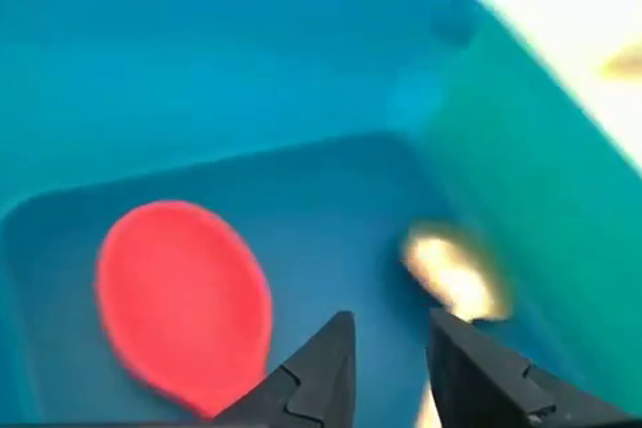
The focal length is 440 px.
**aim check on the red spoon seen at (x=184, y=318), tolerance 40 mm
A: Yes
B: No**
B: No

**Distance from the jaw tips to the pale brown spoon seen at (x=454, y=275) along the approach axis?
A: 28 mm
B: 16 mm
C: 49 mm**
C: 49 mm

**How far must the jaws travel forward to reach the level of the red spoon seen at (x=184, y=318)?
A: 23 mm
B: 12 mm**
A: 23 mm

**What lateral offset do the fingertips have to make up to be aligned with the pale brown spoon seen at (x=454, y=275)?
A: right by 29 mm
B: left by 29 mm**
A: right by 29 mm

